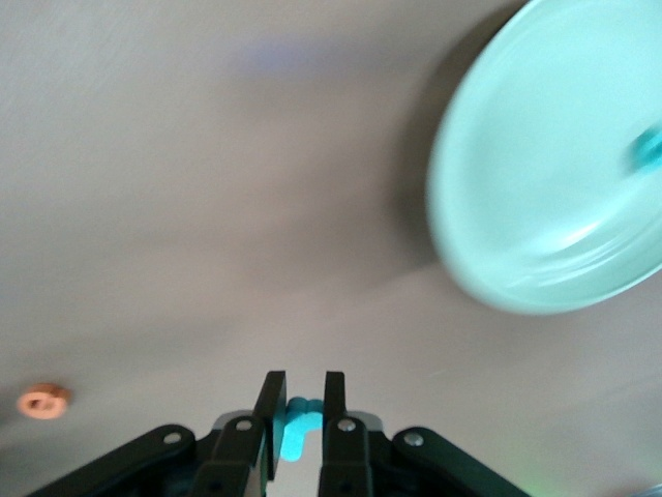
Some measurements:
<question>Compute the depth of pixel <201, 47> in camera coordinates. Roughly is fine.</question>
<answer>190 mm</answer>
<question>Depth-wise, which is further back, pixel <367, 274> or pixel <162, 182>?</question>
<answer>Pixel <367, 274></answer>
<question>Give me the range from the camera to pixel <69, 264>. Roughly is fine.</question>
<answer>231 mm</answer>
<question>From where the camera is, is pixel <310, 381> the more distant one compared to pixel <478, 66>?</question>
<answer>Yes</answer>
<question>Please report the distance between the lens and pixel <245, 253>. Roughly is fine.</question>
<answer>244 mm</answer>
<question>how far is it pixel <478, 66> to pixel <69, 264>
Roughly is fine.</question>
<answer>247 mm</answer>
